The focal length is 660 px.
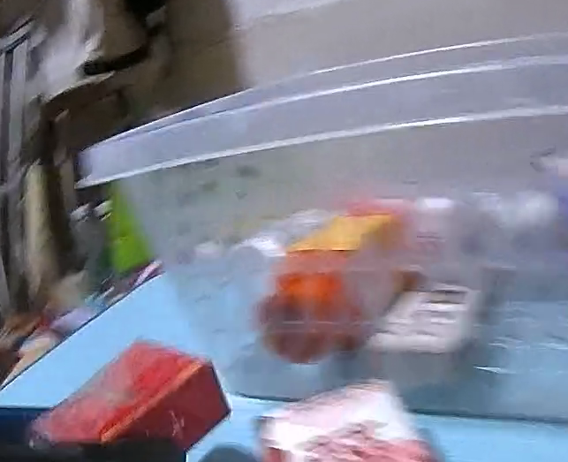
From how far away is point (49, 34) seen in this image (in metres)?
1.60

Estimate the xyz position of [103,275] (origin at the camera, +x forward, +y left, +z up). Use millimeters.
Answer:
(1461, 412, -86)

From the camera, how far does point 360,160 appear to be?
21.1 cm

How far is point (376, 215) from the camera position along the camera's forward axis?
219 mm

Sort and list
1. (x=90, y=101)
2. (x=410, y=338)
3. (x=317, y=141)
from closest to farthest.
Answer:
(x=317, y=141) < (x=410, y=338) < (x=90, y=101)

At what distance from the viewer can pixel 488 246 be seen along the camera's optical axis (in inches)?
7.98

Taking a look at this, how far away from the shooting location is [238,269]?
26.9 cm

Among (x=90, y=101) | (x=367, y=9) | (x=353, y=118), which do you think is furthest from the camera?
(x=90, y=101)

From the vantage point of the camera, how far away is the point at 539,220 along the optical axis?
0.620 ft

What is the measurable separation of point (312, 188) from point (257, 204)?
0.03 meters

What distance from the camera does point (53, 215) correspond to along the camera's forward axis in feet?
5.34

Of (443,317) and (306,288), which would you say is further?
(306,288)

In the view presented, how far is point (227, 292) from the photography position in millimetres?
280

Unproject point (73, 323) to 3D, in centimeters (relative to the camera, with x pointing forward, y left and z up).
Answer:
(131.0, 44.0, -17.2)

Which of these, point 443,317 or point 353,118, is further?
point 443,317

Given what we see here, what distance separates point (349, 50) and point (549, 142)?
99.6cm

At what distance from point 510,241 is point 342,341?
0.280 ft

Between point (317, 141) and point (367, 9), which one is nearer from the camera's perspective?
point (317, 141)

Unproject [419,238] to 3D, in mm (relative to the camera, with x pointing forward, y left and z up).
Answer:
(215, -44, -2)

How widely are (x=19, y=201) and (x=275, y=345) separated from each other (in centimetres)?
151.6

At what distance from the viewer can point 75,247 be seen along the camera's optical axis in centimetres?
161.3

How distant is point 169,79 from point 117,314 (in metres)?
1.00

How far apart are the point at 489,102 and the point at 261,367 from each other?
0.543ft
